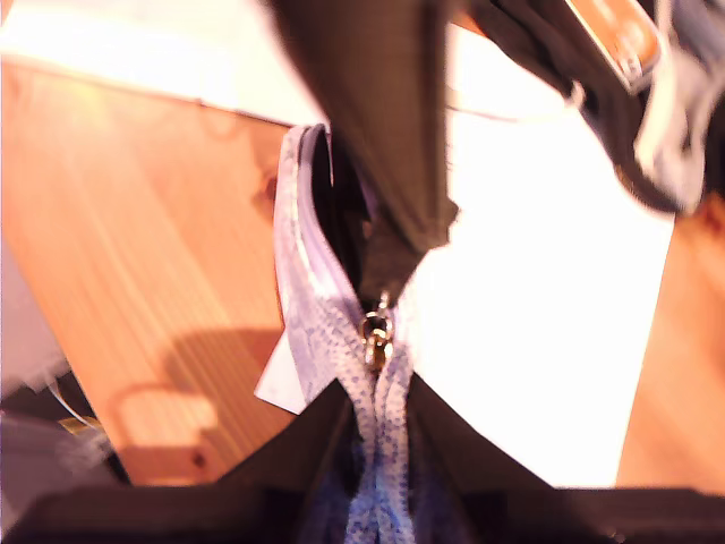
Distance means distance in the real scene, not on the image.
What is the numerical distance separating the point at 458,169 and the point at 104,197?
0.748 feet

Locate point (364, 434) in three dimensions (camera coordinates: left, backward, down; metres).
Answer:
(0.001, -0.109, 0.034)

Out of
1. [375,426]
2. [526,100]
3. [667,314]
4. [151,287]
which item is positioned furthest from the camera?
[526,100]

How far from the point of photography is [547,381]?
0.313 meters

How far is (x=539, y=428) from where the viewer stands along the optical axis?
0.304 metres

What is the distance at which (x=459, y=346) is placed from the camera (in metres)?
0.314

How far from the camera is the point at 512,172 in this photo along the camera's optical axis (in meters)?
0.354

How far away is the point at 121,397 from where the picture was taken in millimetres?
287

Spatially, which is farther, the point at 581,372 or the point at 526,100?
the point at 526,100

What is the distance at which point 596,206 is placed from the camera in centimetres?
35.3

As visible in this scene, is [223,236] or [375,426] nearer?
[375,426]

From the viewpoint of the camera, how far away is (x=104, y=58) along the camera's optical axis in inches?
13.62

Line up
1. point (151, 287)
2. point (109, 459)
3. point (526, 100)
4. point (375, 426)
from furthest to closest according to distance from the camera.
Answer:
point (526, 100) → point (151, 287) → point (109, 459) → point (375, 426)

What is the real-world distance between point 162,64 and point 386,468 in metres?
0.336

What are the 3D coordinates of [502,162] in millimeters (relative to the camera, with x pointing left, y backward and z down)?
(-91, -355, -78)

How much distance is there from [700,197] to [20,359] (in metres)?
0.431

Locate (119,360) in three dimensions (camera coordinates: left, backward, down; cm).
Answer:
(14.3, -29.3, 4.9)

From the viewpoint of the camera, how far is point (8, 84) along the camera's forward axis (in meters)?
0.334

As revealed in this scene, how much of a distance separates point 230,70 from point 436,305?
0.699 feet

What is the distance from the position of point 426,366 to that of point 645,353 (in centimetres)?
14.0

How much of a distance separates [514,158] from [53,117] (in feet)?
1.004

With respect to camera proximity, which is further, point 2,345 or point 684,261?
point 684,261

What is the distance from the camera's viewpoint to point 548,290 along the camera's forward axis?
1.087 feet
